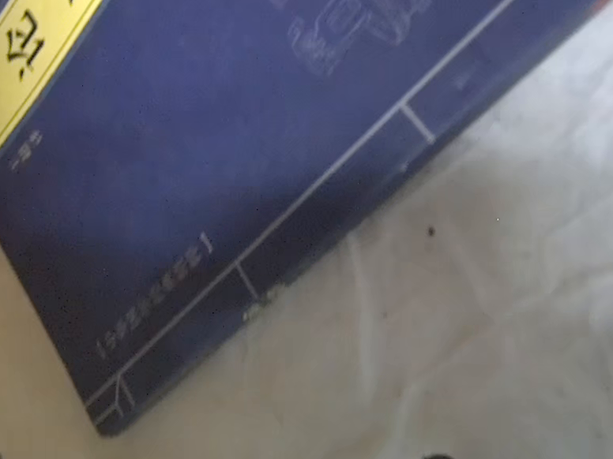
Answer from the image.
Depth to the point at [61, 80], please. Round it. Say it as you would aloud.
Five inches.
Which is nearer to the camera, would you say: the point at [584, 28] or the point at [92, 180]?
The point at [584, 28].
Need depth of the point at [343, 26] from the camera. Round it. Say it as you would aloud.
Four inches.
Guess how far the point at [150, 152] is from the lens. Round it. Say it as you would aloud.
Five inches.
